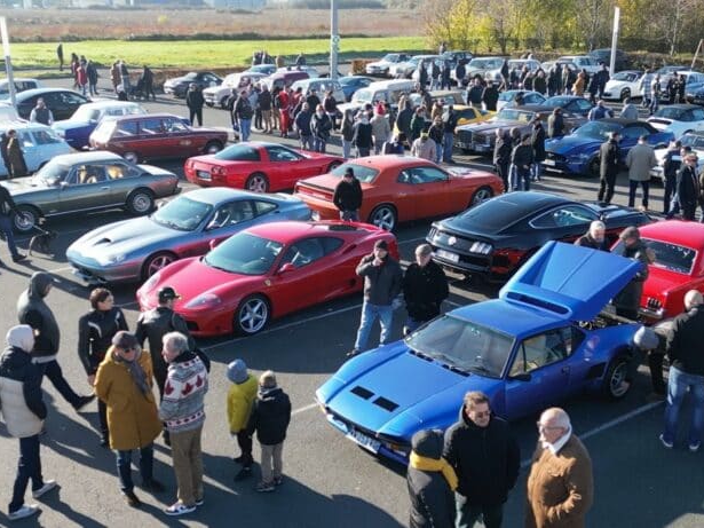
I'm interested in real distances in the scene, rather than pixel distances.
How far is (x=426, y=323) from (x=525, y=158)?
968cm

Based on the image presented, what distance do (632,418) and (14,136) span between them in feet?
47.2

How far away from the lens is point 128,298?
483 inches

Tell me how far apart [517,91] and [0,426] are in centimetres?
2366

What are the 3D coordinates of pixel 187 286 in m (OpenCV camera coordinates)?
(-2.11, 0.29, 10.70)

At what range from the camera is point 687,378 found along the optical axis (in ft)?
25.3

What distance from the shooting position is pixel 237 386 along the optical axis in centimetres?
696

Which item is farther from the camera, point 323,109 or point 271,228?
point 323,109

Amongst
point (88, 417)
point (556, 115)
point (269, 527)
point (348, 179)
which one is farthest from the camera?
point (556, 115)

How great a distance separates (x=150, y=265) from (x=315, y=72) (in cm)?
2484

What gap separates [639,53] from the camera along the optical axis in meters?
47.5

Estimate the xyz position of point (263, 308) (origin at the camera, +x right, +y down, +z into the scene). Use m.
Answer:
(-1.14, 0.58, 10.86)

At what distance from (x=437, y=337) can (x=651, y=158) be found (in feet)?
33.9

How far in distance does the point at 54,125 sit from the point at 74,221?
7.69 meters

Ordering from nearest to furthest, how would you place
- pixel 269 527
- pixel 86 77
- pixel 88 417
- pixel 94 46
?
1. pixel 269 527
2. pixel 88 417
3. pixel 86 77
4. pixel 94 46

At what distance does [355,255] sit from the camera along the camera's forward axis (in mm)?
11742

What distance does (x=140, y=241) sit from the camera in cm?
1240

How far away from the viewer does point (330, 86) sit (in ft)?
103

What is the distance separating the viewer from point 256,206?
1338cm

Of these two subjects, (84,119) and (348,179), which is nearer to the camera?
(348,179)

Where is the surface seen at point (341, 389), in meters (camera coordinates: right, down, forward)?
(-0.10, 1.20, 7.94)

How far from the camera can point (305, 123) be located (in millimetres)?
23001

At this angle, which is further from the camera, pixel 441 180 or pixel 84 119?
pixel 84 119
